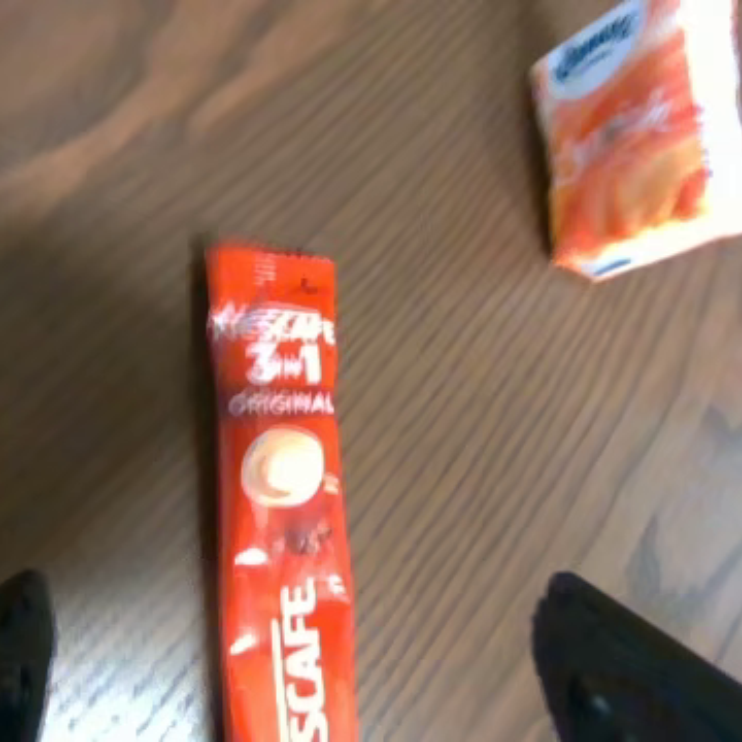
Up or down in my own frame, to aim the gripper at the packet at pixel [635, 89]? Move the gripper up.
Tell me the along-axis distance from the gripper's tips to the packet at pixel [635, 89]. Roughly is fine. Approximately 13 centimeters.
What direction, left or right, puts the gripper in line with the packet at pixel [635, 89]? My answer: right.
